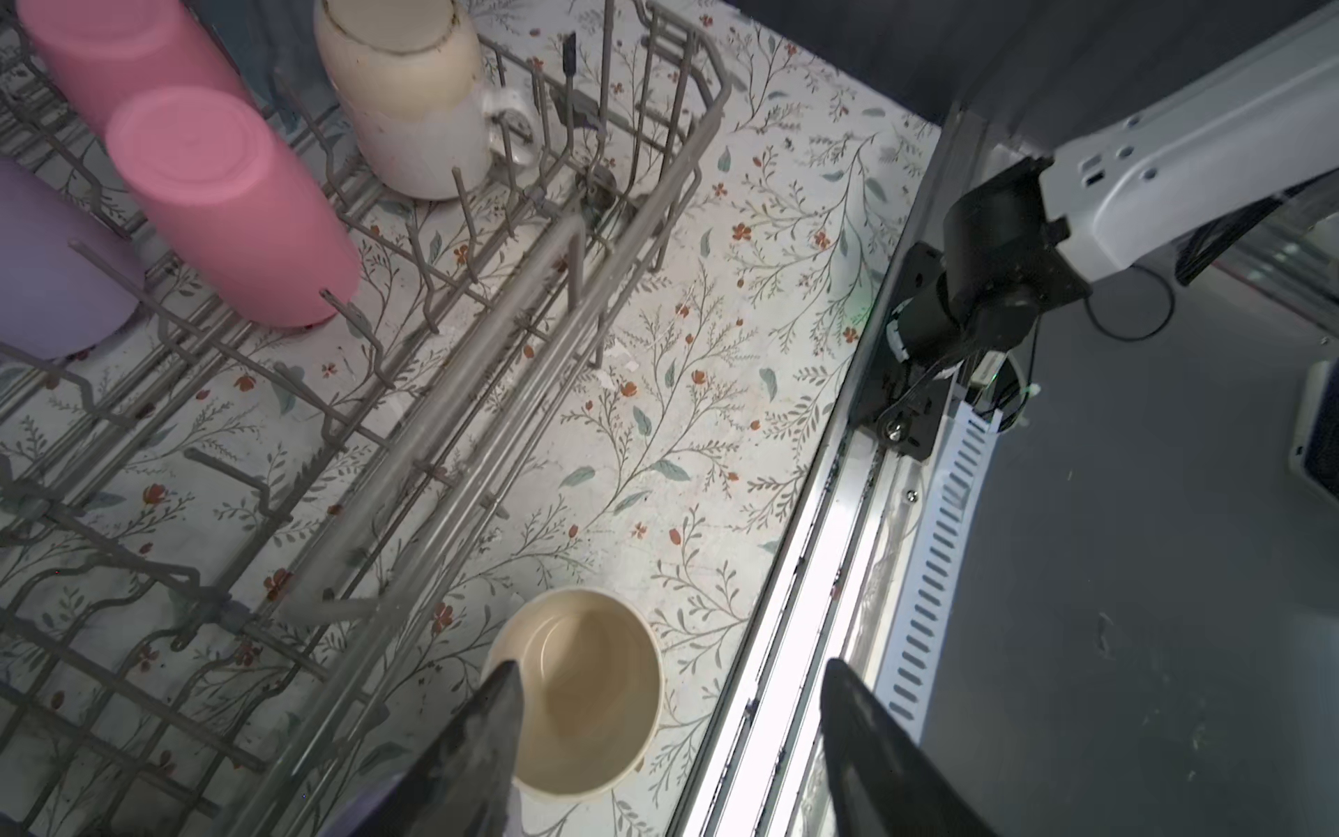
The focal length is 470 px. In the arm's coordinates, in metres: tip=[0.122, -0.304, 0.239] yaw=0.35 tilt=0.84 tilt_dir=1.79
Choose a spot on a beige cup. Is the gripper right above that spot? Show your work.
Beige cup: pixel (579, 640)
Where the gripper would land: (613, 638)
Offset right in the picture ≈ -0.023 m
Offset up in the picture ≈ -0.001 m
Picture right, in the arm's axes = (cos(yaw), sin(yaw)) = (cos(0.35), sin(0.35)) = (0.939, 0.343)
Picture up, in the arm's axes = (-sin(yaw), cos(yaw)) = (-0.343, 0.939)
Move = offset right · picture right + offset up · picture up = -0.023 · (0.939, 0.343) + (-0.001) · (-0.343, 0.939) = (-0.021, -0.009) m
Target = tip + move = (0.122, -0.304) + (-0.021, -0.009) = (0.101, -0.313) m
Distance to move = √((-0.021)² + (-0.009)²) = 0.023 m
Lined up (within 0.02 m)? 0.023 ≥ 0.02, so no
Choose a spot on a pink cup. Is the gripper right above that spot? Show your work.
Pink cup: pixel (230, 196)
Where the gripper would land: (613, 638)
Offset right in the picture ≈ -0.184 m
Offset up in the picture ≈ 0.177 m
Picture right, in the arm's axes = (cos(yaw), sin(yaw)) = (cos(0.35), sin(0.35)) = (0.939, 0.343)
Picture up, in the arm's axes = (-sin(yaw), cos(yaw)) = (-0.343, 0.939)
Move = offset right · picture right + offset up · picture up = -0.184 · (0.939, 0.343) + 0.177 · (-0.343, 0.939) = (-0.233, 0.103) m
Target = tip + move = (0.122, -0.304) + (-0.233, 0.103) = (-0.111, -0.201) m
Distance to move = √((-0.233)² + 0.103²) = 0.255 m
Lined up (within 0.02 m)? 0.255 ≥ 0.02, so no
